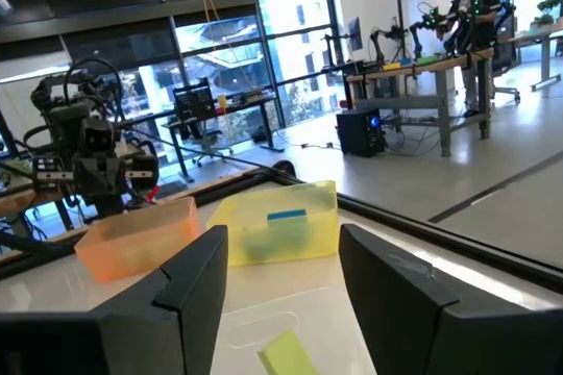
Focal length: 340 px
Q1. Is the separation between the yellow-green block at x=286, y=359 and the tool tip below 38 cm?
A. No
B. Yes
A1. B. Yes

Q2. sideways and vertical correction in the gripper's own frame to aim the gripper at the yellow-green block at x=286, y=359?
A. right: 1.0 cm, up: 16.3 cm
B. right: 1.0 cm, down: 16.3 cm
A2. B. right: 1.0 cm, down: 16.3 cm

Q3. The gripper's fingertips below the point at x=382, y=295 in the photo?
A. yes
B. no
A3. B. no

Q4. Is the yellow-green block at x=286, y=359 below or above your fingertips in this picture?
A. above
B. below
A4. B. below

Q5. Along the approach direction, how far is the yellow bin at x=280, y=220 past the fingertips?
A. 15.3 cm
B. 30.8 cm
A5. B. 30.8 cm

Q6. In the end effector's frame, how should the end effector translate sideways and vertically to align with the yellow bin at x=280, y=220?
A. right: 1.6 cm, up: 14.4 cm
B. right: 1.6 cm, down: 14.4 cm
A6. B. right: 1.6 cm, down: 14.4 cm

